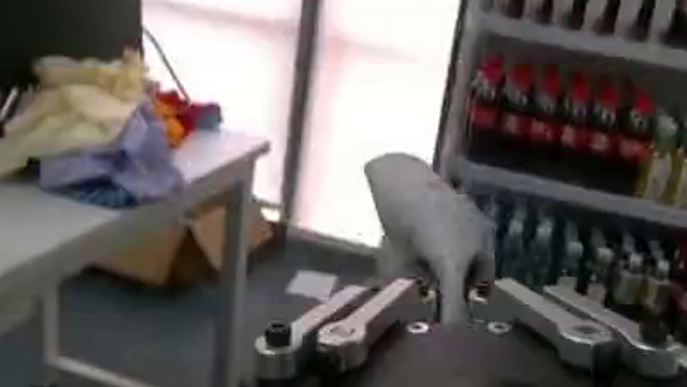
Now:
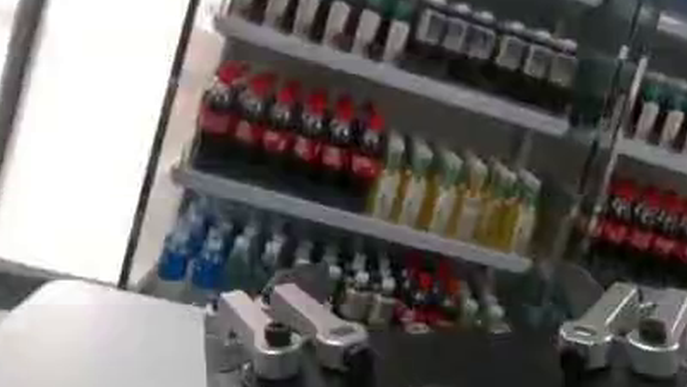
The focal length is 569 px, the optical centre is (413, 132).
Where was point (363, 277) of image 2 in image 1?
[636, 260]
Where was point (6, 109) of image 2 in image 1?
[299, 107]
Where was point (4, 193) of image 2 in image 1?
[303, 176]
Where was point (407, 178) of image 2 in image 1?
[681, 159]
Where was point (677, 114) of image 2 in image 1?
out of view
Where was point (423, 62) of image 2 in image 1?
out of view
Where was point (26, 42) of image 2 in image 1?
[309, 48]
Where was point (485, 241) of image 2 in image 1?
out of view
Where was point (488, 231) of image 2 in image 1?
out of view
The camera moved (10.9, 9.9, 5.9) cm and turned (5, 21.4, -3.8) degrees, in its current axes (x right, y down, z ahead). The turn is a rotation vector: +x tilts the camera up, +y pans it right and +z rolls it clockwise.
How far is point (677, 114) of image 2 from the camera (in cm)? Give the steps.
Same point in image 1: out of view, so can't triangulate
Estimated depth ≈ 149.2 cm
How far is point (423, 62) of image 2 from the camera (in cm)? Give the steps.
Same point in image 1: out of view, so can't triangulate
Estimated depth ≈ 141.2 cm
